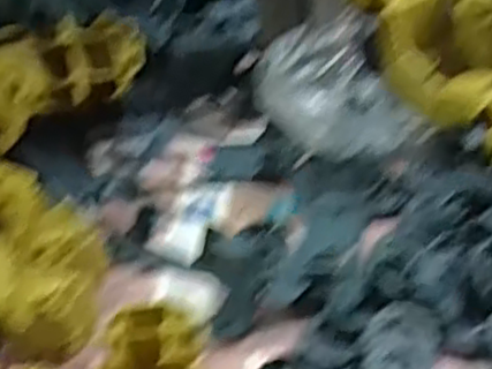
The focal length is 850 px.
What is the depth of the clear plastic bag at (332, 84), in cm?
55.9
